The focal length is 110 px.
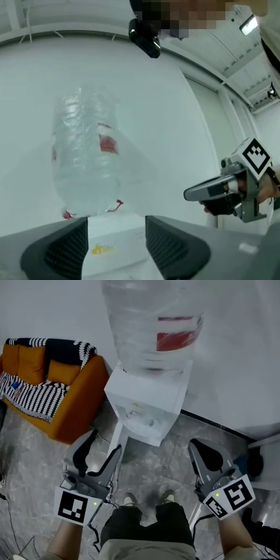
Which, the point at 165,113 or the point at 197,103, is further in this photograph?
the point at 197,103

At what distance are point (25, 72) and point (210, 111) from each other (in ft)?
7.410

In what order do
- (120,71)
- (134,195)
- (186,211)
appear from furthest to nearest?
(120,71) → (186,211) → (134,195)

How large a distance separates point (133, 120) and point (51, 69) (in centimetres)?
81.2

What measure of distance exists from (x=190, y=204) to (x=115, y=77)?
4.061ft

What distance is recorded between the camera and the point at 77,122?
1.020ft

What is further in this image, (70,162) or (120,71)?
(120,71)

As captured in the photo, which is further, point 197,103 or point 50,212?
point 197,103

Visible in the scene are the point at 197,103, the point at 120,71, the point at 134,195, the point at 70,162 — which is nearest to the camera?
the point at 70,162

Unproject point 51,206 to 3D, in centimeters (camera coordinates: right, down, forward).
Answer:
(-45.9, 35.0, 41.5)

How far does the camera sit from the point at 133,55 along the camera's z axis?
1.168 m

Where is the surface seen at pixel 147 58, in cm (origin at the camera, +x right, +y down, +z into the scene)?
(13.1, -96.5, 125.9)

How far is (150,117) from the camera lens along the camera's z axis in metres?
0.925

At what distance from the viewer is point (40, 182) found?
0.430m

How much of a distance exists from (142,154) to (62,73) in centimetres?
89.1

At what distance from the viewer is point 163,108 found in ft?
3.403

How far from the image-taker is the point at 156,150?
0.848m

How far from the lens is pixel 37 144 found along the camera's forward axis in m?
0.488

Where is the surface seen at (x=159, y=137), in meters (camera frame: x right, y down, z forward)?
(0.148, -0.021, 0.898)

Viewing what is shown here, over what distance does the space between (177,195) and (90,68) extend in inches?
49.18

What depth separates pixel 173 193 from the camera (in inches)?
31.17

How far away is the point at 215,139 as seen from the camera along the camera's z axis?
1482 mm

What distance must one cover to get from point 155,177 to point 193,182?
0.402 meters
